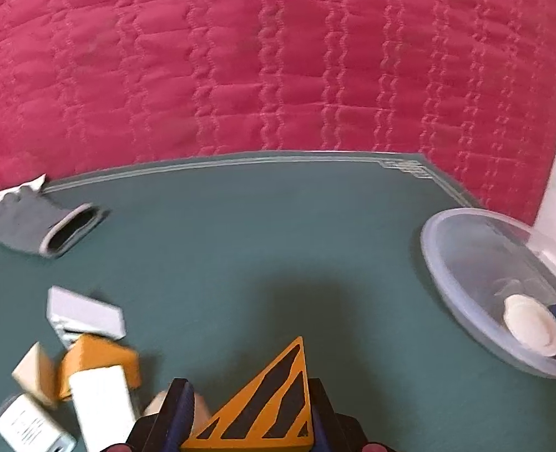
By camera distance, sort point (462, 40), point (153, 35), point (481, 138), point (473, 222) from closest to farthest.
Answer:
point (473, 222), point (153, 35), point (462, 40), point (481, 138)

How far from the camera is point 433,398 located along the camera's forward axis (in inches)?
7.31

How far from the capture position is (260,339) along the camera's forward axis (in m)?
0.223

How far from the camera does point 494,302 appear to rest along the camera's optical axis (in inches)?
10.52

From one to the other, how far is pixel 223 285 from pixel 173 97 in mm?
329

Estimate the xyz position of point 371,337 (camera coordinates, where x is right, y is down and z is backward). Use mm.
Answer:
(68, 77, -229)

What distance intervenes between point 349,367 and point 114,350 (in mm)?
154

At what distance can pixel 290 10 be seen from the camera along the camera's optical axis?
17.23 inches

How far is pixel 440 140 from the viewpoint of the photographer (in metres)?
0.599

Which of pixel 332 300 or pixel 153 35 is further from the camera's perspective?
pixel 153 35

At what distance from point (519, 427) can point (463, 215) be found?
0.227m

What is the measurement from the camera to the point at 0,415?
12.7 centimetres

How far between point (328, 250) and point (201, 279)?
120mm

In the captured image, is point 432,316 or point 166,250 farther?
point 166,250

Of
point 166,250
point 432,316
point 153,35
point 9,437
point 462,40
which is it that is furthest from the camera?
point 462,40

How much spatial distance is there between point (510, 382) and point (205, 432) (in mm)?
234

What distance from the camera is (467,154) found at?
62.5cm

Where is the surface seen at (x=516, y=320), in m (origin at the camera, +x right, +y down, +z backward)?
(0.192, 0.062, -0.217)

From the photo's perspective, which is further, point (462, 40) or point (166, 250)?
point (462, 40)

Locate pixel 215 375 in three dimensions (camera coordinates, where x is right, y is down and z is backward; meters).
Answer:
(-0.039, 0.092, -0.195)

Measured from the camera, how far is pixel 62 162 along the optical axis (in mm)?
450

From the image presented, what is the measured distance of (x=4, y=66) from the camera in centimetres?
35.3

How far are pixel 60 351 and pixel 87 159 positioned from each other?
0.356 metres
